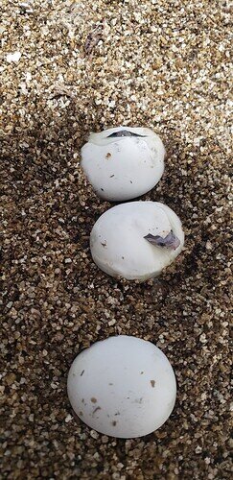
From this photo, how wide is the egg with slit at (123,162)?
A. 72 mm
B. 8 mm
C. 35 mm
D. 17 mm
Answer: C. 35 mm
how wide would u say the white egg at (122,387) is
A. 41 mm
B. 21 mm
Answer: A. 41 mm
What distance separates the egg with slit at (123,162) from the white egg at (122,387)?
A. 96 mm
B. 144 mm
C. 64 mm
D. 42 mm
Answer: A. 96 mm
